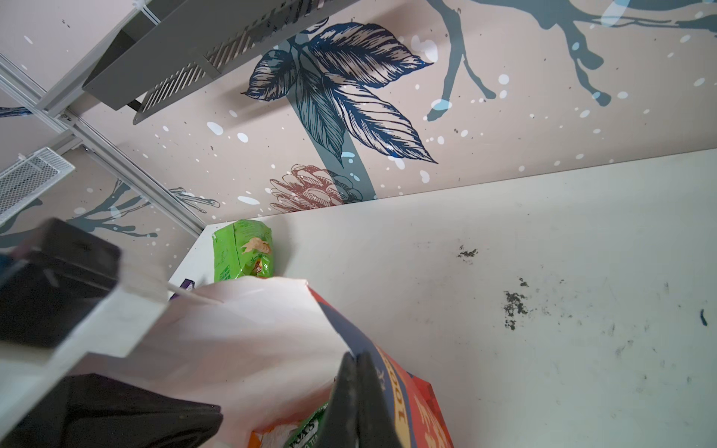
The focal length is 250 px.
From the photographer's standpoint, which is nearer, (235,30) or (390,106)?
(235,30)

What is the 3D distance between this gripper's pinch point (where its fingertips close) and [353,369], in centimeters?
1.4

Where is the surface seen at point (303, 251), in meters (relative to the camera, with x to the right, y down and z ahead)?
(-0.116, 0.063, 0.545)

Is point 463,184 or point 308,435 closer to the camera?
point 308,435

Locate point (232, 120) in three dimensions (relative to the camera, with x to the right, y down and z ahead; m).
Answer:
(-0.259, -0.192, 0.519)

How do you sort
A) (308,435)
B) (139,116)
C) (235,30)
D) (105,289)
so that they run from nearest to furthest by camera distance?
(105,289)
(235,30)
(308,435)
(139,116)

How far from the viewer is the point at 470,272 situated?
14.45 inches

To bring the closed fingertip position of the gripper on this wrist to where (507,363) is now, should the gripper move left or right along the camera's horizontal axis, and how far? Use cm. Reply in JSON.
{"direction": "right", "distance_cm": 17.2}

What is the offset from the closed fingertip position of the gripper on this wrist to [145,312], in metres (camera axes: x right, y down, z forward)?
(-0.083, -0.016, 0.006)

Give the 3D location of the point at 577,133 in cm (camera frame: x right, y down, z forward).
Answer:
(33.1, -12.2, 37.7)

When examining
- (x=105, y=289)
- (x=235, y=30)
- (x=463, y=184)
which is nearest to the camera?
(x=105, y=289)

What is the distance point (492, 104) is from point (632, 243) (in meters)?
0.24

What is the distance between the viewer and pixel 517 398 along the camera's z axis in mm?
264

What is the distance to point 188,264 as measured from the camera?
0.71 metres

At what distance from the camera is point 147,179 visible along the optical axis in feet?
2.35

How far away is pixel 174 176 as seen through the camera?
693 millimetres

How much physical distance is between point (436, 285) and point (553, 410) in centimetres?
17.2

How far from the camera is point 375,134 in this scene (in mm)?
464

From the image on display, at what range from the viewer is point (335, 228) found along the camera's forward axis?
547 mm

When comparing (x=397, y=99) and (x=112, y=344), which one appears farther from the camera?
(x=397, y=99)

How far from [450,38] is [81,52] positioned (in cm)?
65.6

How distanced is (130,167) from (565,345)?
97.9cm

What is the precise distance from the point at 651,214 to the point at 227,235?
68.6 cm

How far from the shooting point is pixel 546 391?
25.9 cm

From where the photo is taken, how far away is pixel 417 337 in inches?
13.51

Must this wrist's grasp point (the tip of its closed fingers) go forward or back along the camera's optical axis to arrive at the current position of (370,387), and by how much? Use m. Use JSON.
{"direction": "back", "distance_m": 0.021}

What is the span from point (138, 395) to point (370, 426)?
0.15 metres
